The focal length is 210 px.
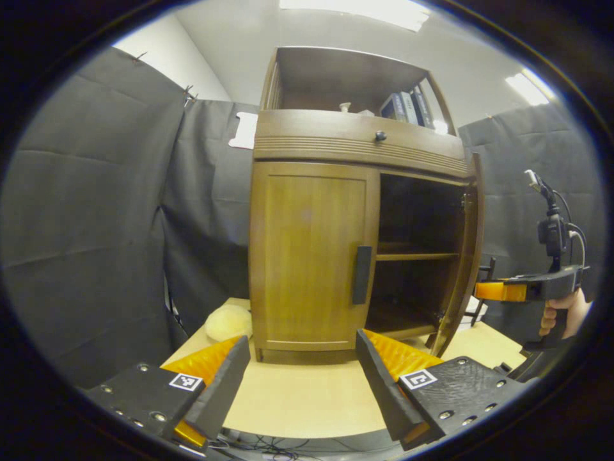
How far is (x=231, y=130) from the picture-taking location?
101.4 centimetres

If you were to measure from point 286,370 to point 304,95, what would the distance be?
118.6 centimetres

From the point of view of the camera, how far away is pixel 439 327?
18.48 inches

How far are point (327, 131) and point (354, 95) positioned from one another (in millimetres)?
549

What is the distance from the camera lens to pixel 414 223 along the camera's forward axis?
755 mm

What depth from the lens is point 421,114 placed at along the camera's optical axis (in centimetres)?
54.2

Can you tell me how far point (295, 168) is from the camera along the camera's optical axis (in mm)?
436

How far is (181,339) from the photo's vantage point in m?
0.816

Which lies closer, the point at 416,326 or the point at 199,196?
the point at 416,326

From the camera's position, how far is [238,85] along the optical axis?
1.980 m

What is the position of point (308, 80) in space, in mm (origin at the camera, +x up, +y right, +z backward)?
(727, 14, -654)

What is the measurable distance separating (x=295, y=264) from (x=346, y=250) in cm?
12.1

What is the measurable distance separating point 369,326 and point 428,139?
2.129 ft

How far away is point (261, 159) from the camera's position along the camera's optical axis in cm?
43.8

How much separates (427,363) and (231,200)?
1.017 m

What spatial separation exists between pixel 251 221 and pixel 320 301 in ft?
0.866

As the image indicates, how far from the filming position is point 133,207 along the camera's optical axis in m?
0.641

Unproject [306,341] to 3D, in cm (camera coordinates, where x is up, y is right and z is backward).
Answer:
(-33.2, 0.2, -46.7)

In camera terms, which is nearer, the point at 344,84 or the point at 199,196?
the point at 344,84

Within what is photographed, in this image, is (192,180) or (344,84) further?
(192,180)

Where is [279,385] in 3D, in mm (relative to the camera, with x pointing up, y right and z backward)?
(-431, -62, -360)
